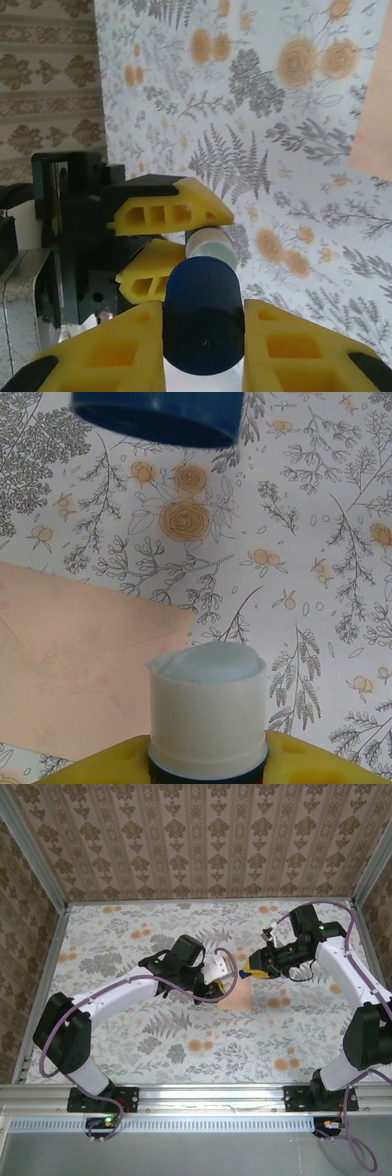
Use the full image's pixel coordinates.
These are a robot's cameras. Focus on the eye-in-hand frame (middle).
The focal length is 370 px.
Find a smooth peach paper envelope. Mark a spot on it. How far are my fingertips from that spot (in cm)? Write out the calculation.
Where the fingertips would meet: at (206, 755), depth ≈ 9.4 cm
Smooth peach paper envelope: at (45, 662), depth ≈ 23.5 cm
Ahead = object depth - fingertip depth = 23.5 - 9.4 = 14.1 cm
Right of the fingertips ≈ -10.0 cm
Down from the fingertips ≈ -0.7 cm
Total distance = √(ahead² + right² + down²) = √(14.1² + (-10.0)² + (-0.7)²) = 17.3 cm
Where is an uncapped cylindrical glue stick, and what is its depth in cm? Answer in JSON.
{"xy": [206, 718], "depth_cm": 6.4}
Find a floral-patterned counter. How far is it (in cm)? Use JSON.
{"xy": [347, 628], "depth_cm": 26.8}
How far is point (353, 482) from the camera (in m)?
0.317
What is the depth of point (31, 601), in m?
0.248
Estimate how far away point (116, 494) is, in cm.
28.7
